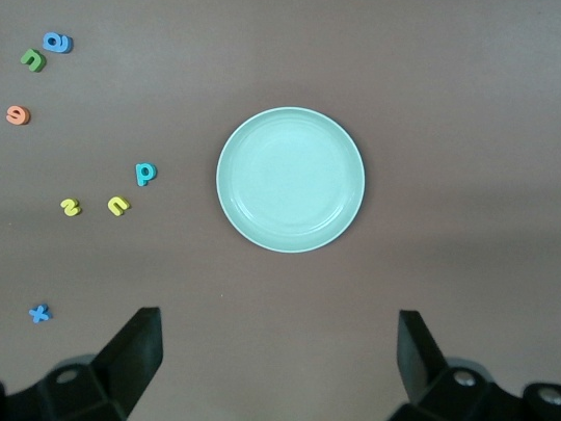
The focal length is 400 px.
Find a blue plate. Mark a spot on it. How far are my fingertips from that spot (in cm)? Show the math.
Where the fingertips would meet: pixel (283, 319), depth: about 16.4 cm
Blue plate: pixel (290, 166), depth: about 55.6 cm
Forward = object depth - fingertip depth = 55.6 - 16.4 = 39.2 cm
Right of the fingertips: about -1.6 cm
Down from the fingertips: about -6.8 cm
Distance = sqrt(forward^2 + right^2 + down^2) = sqrt(39.2^2 + (-1.6)^2 + (-6.8)^2) = 39.8 cm
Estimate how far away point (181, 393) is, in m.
0.624
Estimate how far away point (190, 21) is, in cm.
53.4
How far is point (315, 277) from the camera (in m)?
0.586
